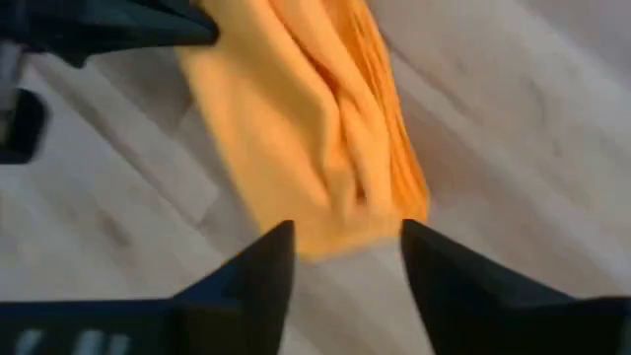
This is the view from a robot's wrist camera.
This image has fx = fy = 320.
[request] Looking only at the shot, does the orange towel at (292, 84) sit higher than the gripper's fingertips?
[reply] Yep
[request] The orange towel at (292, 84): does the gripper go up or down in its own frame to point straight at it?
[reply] Up
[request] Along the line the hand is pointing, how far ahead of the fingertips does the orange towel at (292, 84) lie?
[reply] ~71 millimeters
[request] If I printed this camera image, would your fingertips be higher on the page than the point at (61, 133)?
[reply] Nope
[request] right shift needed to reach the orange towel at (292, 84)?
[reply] Nope
